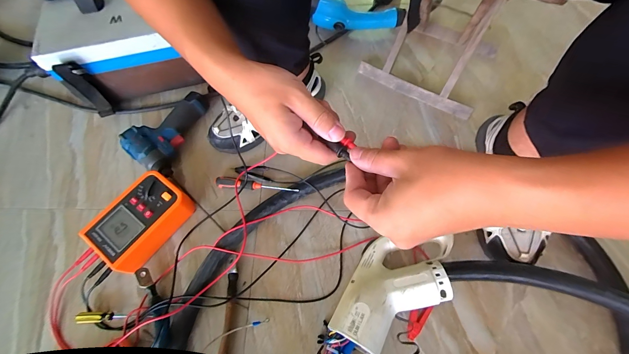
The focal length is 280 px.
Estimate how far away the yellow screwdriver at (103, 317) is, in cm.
46.0
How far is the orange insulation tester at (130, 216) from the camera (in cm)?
50.9
